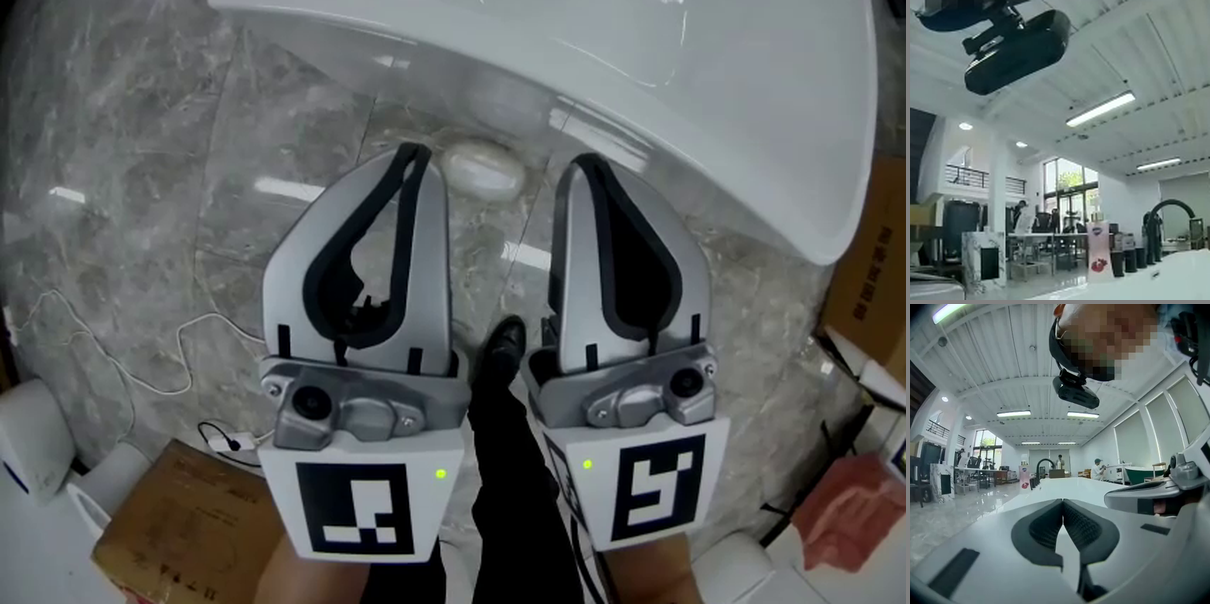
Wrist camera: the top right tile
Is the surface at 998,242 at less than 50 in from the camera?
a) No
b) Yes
a)
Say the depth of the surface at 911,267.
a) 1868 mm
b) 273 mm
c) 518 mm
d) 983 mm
a)
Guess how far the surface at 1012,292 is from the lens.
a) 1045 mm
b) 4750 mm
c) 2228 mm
c)
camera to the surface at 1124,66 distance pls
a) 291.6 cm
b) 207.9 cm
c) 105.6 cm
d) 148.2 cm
a)
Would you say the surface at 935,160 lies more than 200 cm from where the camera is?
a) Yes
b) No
a)
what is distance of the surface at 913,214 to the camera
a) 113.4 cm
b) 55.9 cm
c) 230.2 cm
c)
